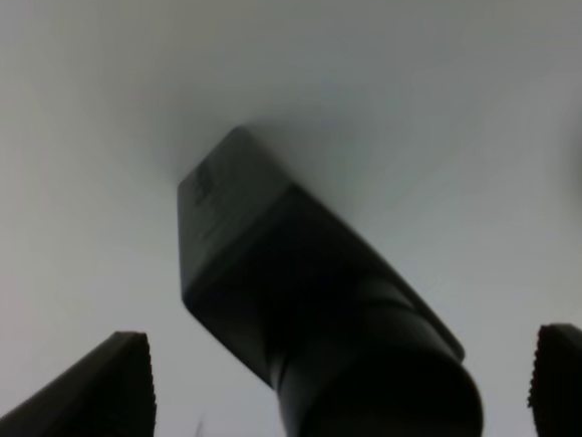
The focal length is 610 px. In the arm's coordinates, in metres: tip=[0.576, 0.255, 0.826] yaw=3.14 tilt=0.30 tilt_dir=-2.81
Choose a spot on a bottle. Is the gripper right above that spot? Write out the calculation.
Bottle: pixel (300, 296)
Spot straight below the gripper: (343, 348)
Offset right in the picture ≈ -0.006 m
Offset up in the picture ≈ 0.009 m
Picture right, in the arm's axes = (cos(yaw), sin(yaw)) = (cos(3.14), sin(3.14)) = (-1.000, 0.002)
Picture up, in the arm's axes = (-sin(yaw), cos(yaw)) = (-0.002, -1.000)
Move = offset right * picture right + offset up * picture up = -0.006 * (-1.000, 0.002) + 0.009 * (-0.002, -1.000) = (0.006, -0.009) m
Goal = tip + move = (0.576, 0.255) + (0.006, -0.009) = (0.582, 0.246) m
Distance to move = sqrt(0.006^2 + (-0.009)^2) = 0.011 m
Lined up (within 0.02 m)? 0.011 < 0.02, so yes
